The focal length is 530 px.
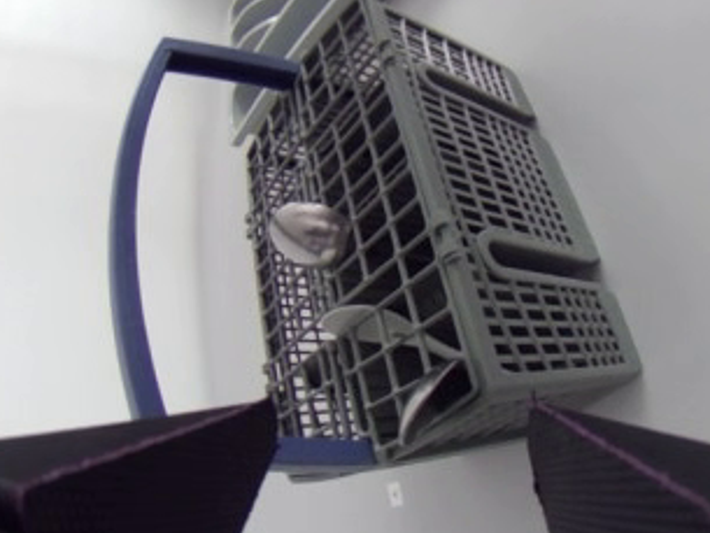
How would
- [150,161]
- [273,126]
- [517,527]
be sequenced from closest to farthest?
1. [517,527]
2. [273,126]
3. [150,161]

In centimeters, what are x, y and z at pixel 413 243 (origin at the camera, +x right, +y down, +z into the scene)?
(2.1, -0.9, 19.3)

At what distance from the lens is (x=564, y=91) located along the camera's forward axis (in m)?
0.279

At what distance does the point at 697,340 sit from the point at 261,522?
52.4 cm

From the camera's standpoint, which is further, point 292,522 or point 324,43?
point 292,522

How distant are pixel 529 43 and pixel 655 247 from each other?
16.1cm

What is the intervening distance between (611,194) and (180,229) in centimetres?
73.1

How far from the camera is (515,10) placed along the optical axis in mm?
317

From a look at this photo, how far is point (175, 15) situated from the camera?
3.569 feet

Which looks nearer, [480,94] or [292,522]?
[480,94]

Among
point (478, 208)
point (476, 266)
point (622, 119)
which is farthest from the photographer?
point (622, 119)

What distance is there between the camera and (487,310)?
0.585ft

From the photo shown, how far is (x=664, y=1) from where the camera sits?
0.224 metres

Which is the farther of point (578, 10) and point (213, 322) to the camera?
point (213, 322)

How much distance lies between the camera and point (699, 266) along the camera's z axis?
20.5 centimetres

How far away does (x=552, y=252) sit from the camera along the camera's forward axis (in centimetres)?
22.7

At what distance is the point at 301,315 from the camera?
261 mm

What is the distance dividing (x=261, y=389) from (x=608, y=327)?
43.1 centimetres

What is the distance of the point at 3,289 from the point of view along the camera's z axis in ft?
2.050

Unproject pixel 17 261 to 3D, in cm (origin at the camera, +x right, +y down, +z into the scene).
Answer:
(-49.4, -0.9, 65.6)

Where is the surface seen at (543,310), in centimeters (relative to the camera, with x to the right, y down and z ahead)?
(7.4, 1.8, 19.9)

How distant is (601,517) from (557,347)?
0.440 feet

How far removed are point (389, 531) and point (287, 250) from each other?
0.261 m
